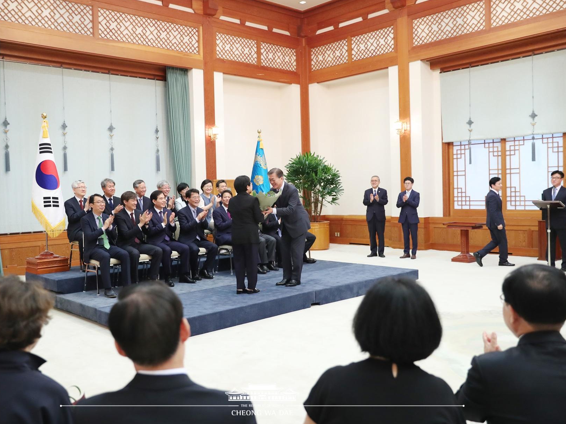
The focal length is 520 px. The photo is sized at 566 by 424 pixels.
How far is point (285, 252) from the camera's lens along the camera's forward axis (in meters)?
5.91

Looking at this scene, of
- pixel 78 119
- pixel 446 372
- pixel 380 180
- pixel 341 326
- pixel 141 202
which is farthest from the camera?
pixel 380 180

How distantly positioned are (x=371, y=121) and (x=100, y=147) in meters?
5.41

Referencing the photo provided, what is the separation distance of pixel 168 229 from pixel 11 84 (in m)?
3.65

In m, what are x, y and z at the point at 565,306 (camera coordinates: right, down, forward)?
(0.76, 0.26, 1.45)

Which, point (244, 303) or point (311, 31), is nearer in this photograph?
point (244, 303)

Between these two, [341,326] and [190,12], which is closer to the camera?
[341,326]

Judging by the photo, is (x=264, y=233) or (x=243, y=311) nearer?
(x=243, y=311)

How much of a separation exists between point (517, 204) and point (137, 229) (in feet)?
21.4

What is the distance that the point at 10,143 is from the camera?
769cm

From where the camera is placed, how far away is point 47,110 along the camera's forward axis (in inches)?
317

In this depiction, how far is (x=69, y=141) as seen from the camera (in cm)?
830

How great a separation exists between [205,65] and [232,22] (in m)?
1.18

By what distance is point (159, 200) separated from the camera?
6.09 meters

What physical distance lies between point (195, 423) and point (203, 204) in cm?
625

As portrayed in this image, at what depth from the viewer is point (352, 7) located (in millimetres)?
10567

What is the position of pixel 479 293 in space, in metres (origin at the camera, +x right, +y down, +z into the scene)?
(2.21, 0.91, 6.00)

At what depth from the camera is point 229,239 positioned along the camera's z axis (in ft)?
22.6

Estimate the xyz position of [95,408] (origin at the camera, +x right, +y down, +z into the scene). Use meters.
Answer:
(-0.40, 0.42, 1.10)

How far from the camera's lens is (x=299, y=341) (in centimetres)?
419

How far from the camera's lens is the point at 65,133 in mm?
8240

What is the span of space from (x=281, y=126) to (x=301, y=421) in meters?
9.28

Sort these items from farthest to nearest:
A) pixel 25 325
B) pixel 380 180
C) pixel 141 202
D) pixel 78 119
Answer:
pixel 380 180
pixel 78 119
pixel 141 202
pixel 25 325
